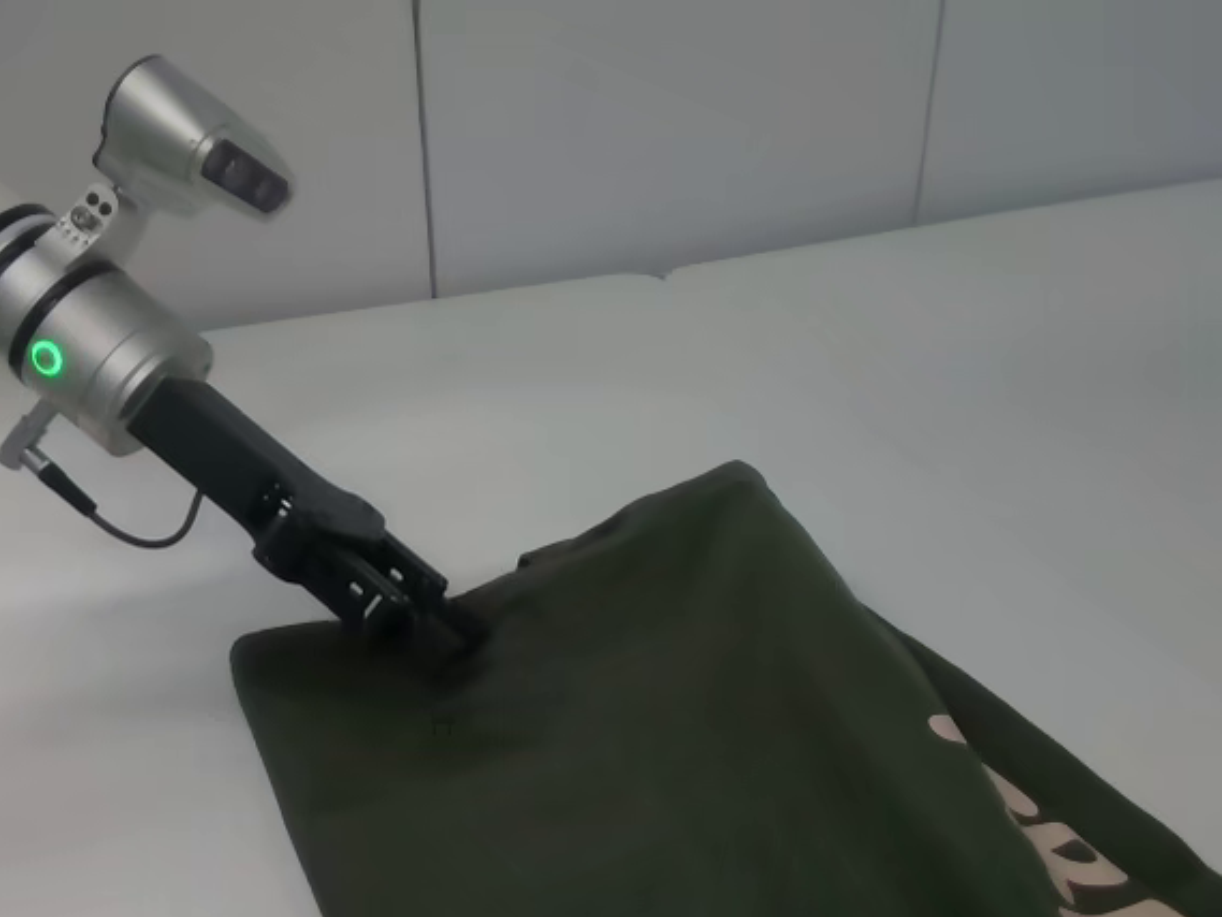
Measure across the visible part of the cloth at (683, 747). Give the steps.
True size ≈ 29.3 cm
Edge pixels: (260, 747), (1059, 747)
Apparent size = 1059 − 260 = 799 px
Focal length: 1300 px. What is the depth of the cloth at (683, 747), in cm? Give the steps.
Distance from the camera = focal length × true size / apparent size = 1300 × 29.3 / 799 = 47.7 cm
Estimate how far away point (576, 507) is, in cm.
63.8
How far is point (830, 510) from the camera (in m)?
0.631
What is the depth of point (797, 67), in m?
0.917
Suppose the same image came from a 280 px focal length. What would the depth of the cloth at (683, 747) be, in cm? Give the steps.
Distance from the camera = focal length × true size / apparent size = 280 × 29.3 / 799 = 10.3 cm
